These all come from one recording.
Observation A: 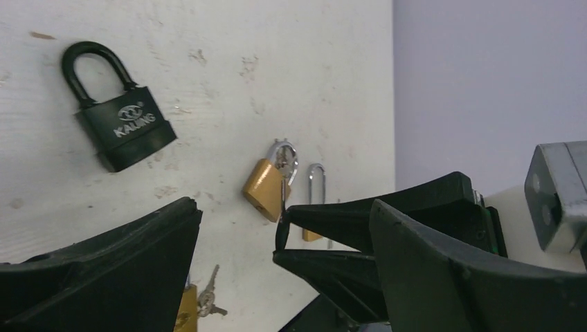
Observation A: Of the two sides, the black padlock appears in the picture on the left.
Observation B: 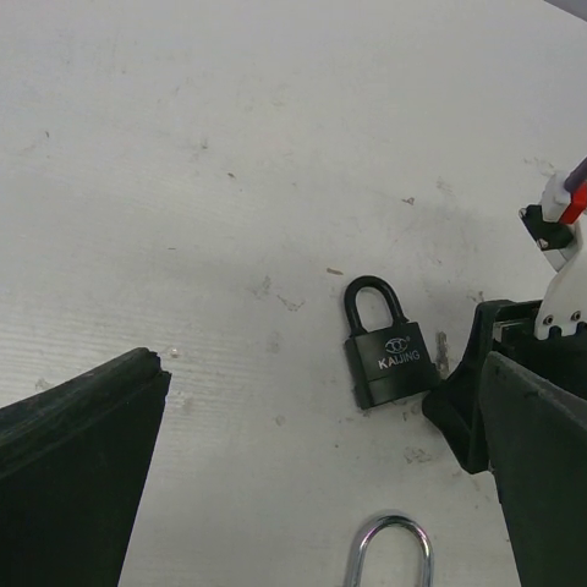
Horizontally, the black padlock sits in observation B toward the right.
